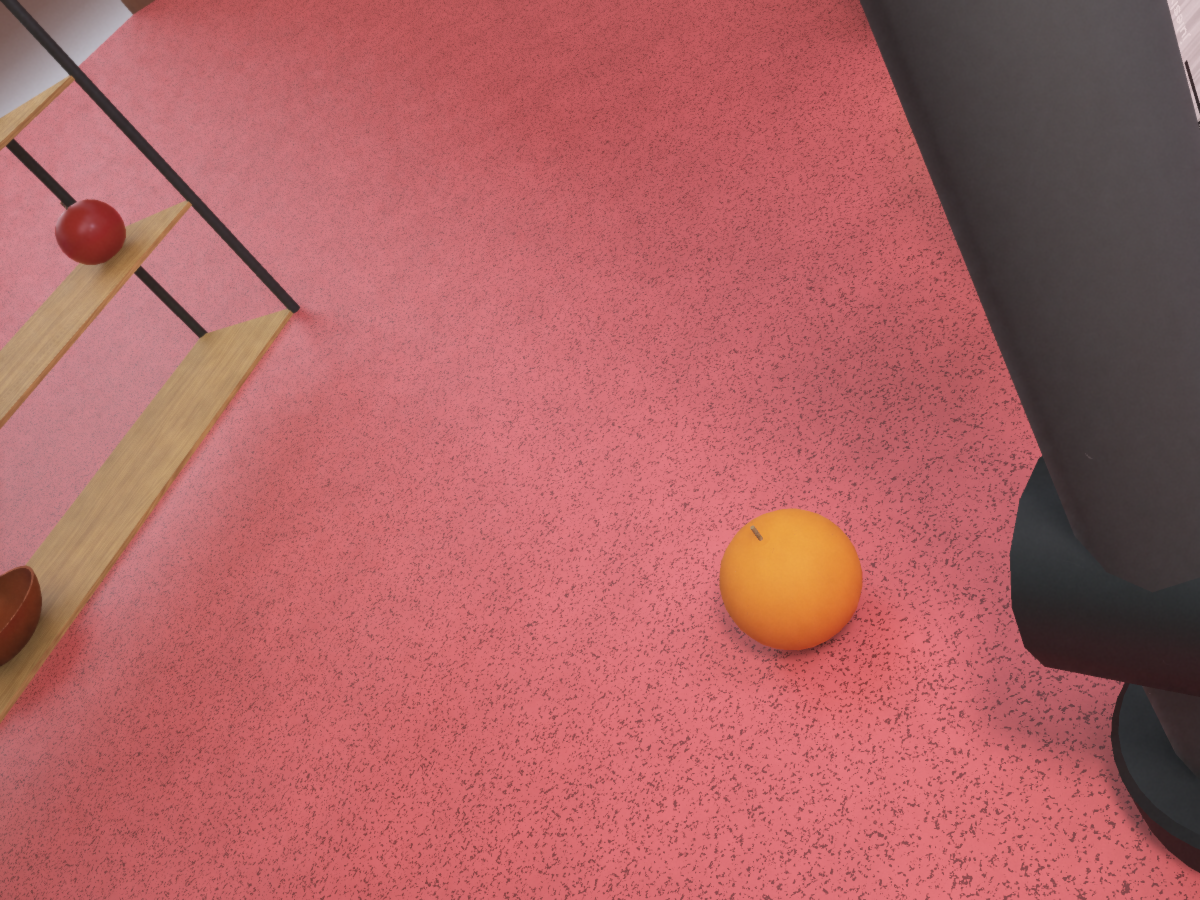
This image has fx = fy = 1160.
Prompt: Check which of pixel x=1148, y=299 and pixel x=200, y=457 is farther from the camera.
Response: pixel x=200, y=457

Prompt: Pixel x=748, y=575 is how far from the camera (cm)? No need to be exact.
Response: 61

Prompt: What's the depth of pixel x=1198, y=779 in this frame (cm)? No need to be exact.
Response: 45

